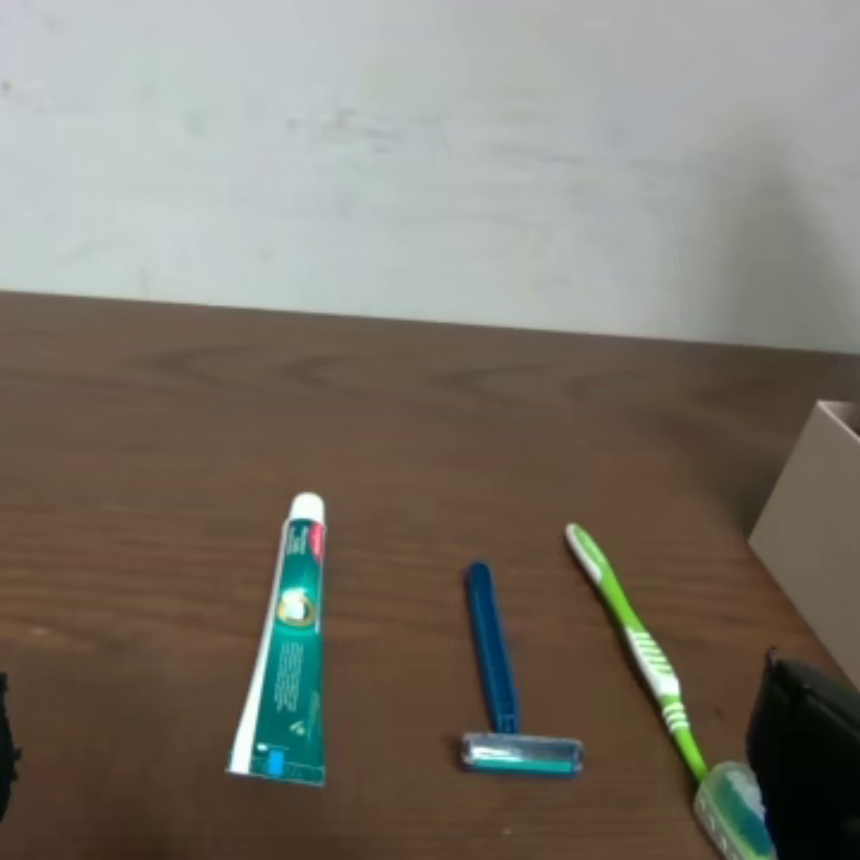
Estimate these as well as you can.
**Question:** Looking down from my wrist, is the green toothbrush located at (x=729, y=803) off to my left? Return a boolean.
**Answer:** False

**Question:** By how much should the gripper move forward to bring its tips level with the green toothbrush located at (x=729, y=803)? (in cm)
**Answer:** Approximately 11.1 cm.

